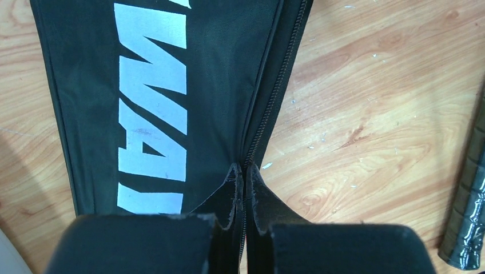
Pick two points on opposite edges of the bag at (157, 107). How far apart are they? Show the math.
Real size ≈ 15.6 cm
Opposite edges: (54, 107), (279, 107)
Size in the image = 279 - 54 = 225 px
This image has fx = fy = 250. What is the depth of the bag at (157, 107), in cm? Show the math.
Distance from the camera = focal length * real size / size in the image = 250 * 15.6 / 225 = 17.3 cm
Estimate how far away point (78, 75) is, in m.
0.16
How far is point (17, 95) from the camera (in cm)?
16.2
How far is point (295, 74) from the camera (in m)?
0.18
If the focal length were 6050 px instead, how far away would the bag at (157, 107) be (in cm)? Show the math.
Distance from the camera = focal length * real size / size in the image = 6050 * 15.6 / 225 = 419.5 cm
